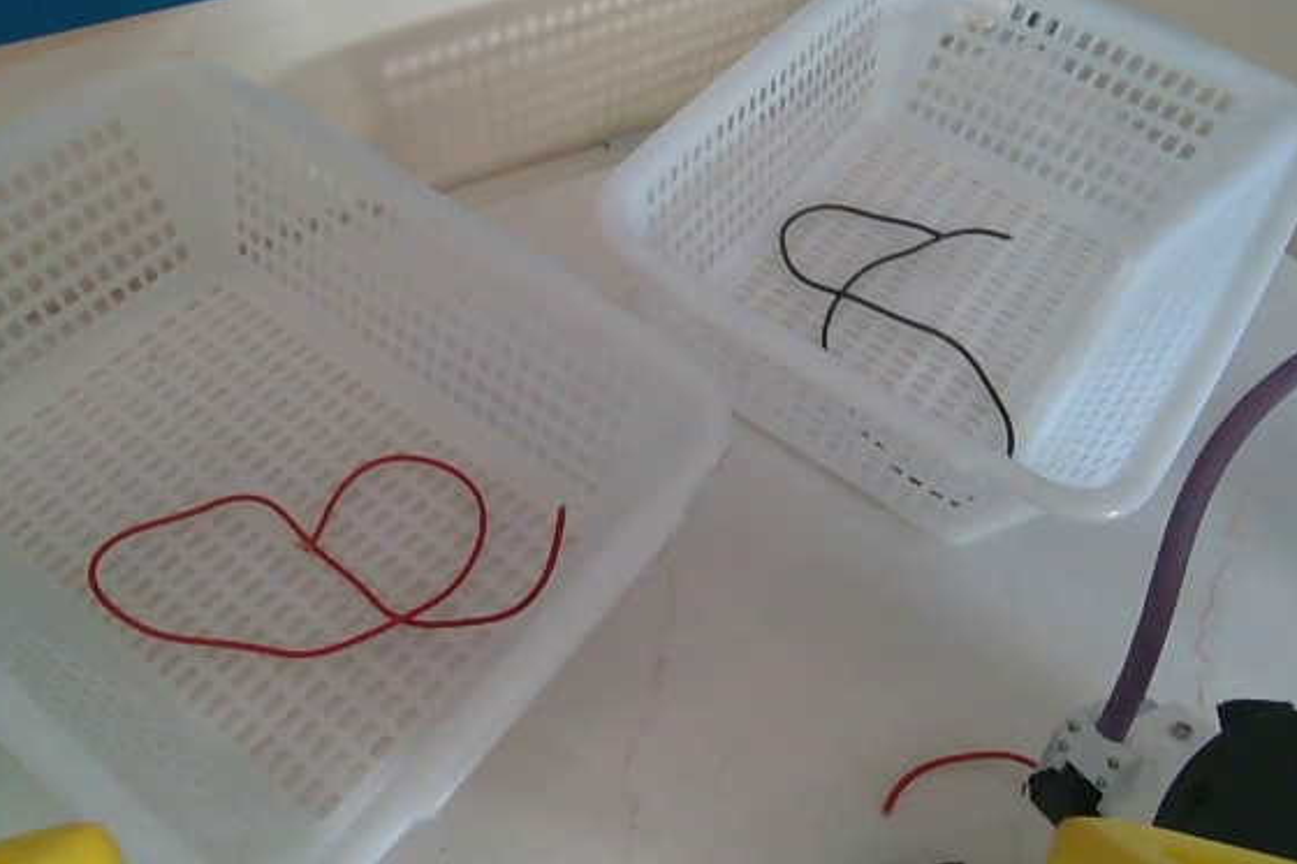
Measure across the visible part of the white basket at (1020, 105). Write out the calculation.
True size ≈ 26.7 cm
Edges: (695, 100), (1223, 364)
Apparent size = √((1223 − 695)² + (364 − 100)²) = 590 px
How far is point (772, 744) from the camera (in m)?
0.397
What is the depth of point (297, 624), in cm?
40.3
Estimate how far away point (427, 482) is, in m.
0.443
